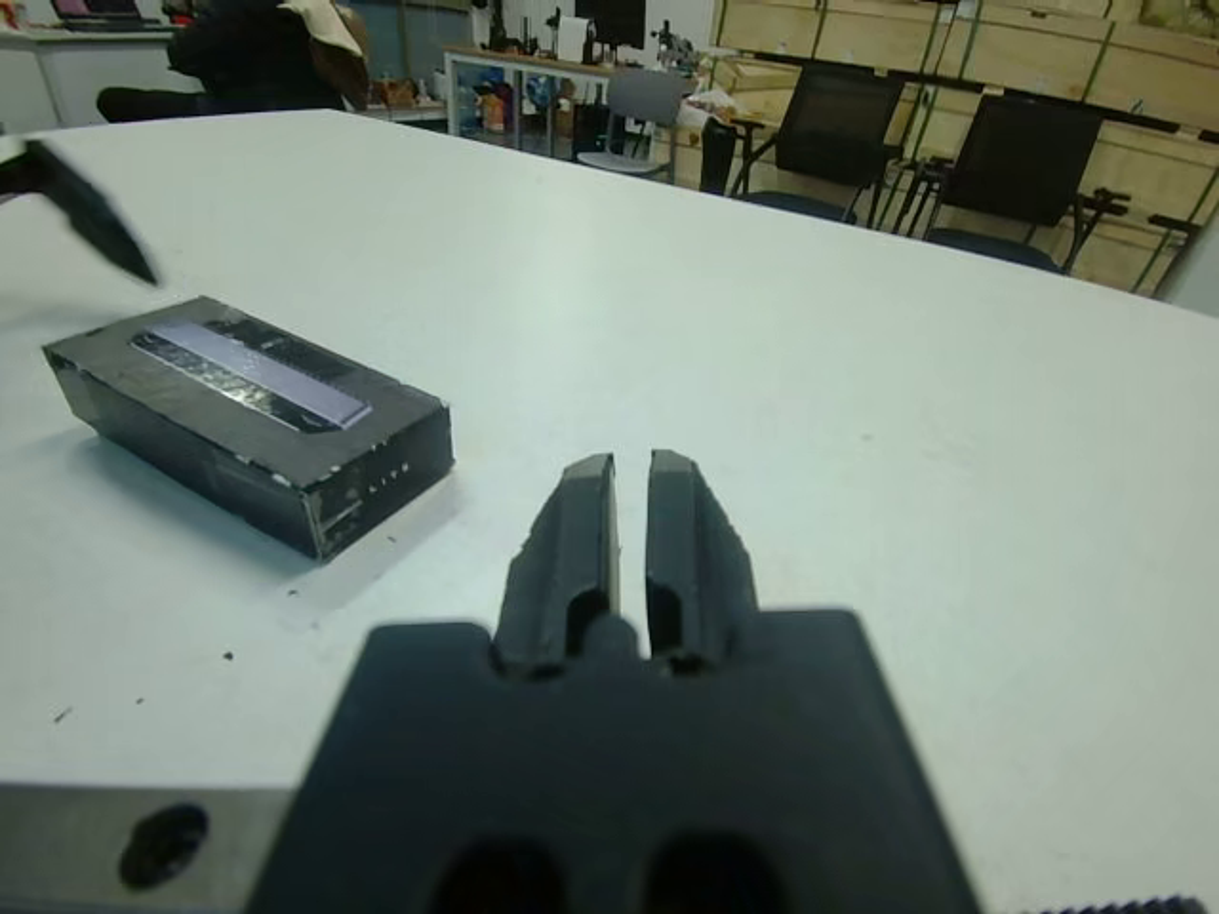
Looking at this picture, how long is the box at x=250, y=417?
around 123 millimetres
